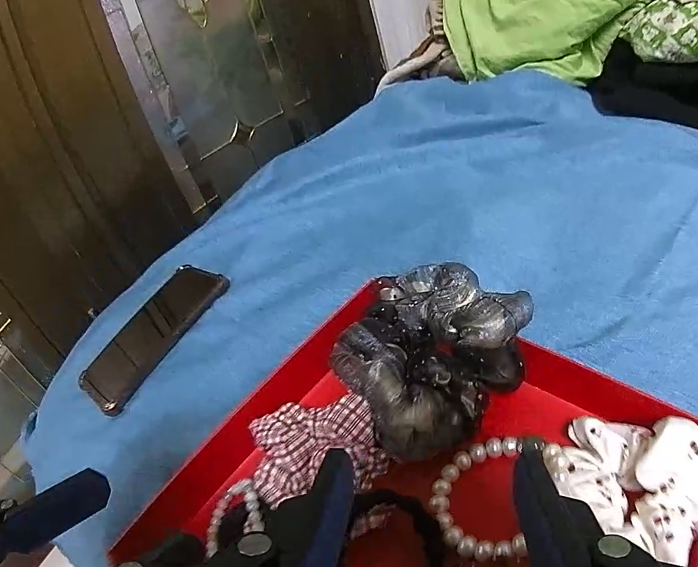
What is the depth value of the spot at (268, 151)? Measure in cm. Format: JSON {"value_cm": 93.4}
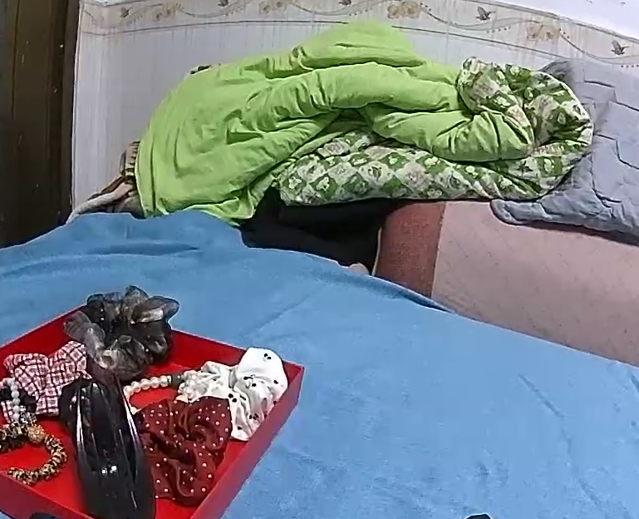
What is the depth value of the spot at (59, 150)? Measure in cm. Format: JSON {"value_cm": 119.0}
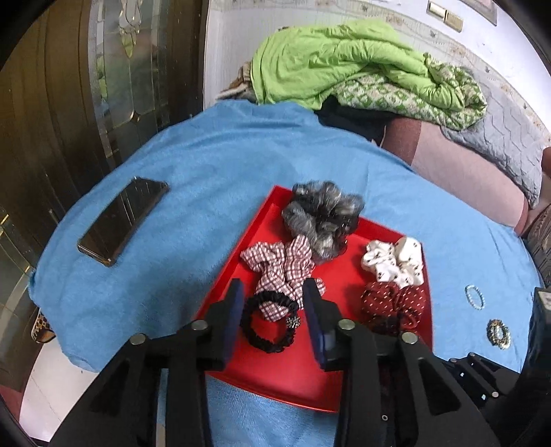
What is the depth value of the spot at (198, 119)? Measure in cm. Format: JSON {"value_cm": 48.1}
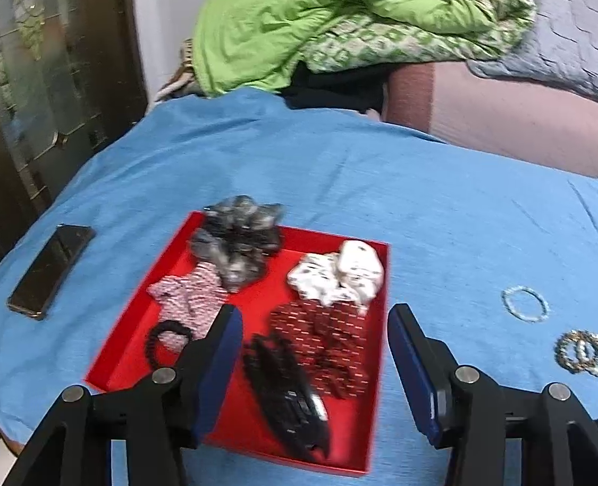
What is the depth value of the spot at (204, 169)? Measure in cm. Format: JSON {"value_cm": 50.4}
